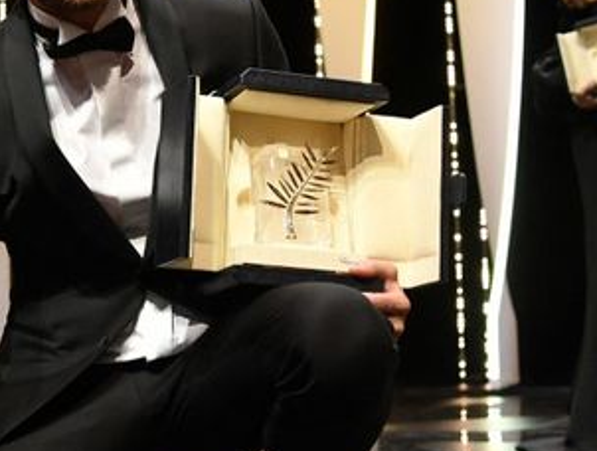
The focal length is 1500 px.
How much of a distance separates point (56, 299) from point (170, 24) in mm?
374

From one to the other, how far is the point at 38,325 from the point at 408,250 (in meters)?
0.46

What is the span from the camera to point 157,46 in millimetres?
1864

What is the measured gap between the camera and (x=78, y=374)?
180 centimetres

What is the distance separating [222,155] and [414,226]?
256 millimetres

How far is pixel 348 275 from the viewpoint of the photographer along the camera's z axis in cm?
179

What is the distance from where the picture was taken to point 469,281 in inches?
243

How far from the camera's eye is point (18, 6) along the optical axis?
1.95 metres

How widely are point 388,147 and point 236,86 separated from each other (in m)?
0.22

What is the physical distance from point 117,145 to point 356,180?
1.00ft

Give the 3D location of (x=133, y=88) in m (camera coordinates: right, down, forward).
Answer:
(-0.21, -0.17, 1.88)

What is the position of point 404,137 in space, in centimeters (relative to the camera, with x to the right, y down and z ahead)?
(13, -11, 181)

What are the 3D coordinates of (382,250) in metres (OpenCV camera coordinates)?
(0.10, 0.03, 1.81)

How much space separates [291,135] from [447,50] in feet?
14.7

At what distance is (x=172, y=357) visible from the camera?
1.87 metres

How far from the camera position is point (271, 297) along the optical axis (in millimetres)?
1835

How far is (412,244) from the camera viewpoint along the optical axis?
180 cm

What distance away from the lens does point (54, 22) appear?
6.11 ft
